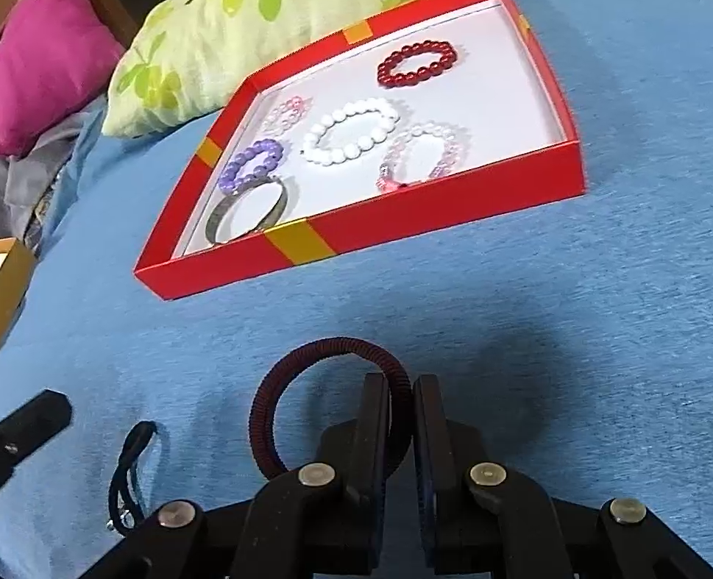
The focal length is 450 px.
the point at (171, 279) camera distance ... 266 mm
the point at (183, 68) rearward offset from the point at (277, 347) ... 240 mm
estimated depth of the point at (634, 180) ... 169 mm
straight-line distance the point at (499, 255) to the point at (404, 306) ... 46 mm
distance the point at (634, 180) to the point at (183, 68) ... 481 mm
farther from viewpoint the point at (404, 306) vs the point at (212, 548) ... The point at (404, 306)
